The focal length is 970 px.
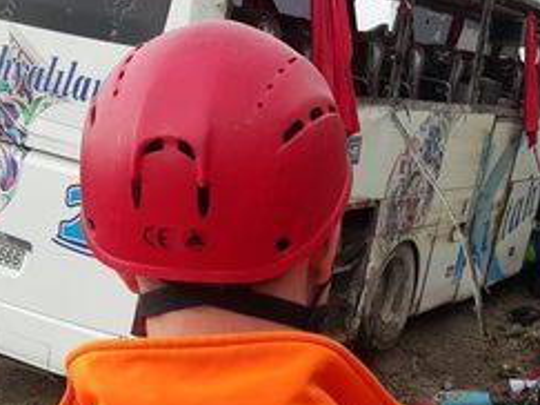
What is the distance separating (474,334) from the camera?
28.2ft

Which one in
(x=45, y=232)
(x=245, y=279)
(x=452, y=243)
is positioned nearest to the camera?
(x=245, y=279)

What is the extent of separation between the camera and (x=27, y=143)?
5422mm

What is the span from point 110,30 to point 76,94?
0.38 metres

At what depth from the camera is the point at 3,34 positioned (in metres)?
5.50

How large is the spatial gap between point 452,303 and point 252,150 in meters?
7.73

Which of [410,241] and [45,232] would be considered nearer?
[45,232]

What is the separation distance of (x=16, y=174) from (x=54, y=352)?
3.23ft

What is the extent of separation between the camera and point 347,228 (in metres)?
6.54

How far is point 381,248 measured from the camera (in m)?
6.76

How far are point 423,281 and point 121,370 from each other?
666 cm

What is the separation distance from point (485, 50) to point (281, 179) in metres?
6.76

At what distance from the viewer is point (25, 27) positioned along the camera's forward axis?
545 cm

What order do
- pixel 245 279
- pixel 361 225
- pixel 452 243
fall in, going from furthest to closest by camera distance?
pixel 452 243 → pixel 361 225 → pixel 245 279

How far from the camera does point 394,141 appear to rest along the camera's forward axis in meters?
6.64

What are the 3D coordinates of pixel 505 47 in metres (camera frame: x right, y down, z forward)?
(2.01, -1.32, 8.21)

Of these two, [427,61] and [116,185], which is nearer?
[116,185]

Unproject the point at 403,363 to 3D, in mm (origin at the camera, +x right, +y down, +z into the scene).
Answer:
(1066, 1288, 7651)

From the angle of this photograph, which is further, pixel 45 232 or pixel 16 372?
pixel 16 372

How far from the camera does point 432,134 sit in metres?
7.12

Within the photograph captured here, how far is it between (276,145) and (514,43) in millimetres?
7477

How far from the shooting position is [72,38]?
531 cm

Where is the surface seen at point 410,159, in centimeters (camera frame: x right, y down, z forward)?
(100, -31, 685)
